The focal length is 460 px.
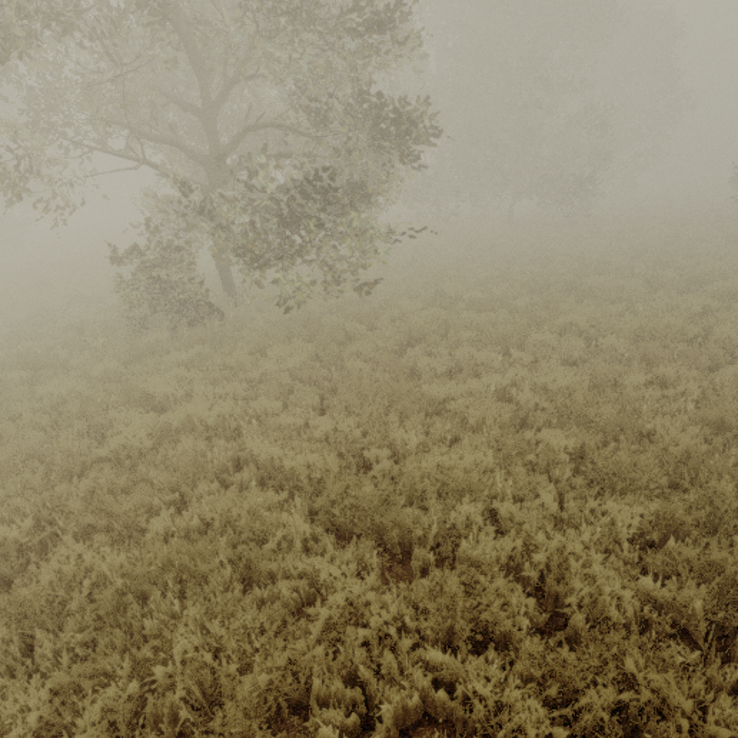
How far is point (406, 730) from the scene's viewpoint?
10.6ft

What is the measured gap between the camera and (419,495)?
17.9ft

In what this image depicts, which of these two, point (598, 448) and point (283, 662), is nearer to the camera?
point (283, 662)

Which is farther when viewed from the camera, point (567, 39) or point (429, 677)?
point (567, 39)

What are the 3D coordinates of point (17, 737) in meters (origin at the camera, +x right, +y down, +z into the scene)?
(-2.40, 2.52, 2.87)

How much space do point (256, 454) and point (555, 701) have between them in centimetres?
413

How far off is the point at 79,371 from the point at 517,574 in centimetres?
976

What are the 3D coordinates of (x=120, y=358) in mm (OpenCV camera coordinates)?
(-5499, -204, 9948)

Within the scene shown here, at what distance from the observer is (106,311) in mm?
12945

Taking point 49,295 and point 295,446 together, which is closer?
point 295,446

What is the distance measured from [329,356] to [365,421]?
308 cm

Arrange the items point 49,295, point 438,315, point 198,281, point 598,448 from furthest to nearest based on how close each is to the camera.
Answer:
point 49,295 > point 198,281 > point 438,315 > point 598,448

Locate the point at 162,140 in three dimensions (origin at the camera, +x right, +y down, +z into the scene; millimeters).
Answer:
(-5490, -5977, 12341)

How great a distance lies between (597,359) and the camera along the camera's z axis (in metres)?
8.92

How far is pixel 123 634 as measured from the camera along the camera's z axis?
3.69 meters

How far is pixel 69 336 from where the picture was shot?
1163cm

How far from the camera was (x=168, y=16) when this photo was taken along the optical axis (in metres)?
9.65

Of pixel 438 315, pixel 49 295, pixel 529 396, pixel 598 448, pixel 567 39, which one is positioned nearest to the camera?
pixel 598 448

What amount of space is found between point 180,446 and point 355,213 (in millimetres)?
5677

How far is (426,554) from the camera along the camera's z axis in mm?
4589

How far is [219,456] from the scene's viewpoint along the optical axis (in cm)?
609

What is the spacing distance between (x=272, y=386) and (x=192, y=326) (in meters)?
5.22
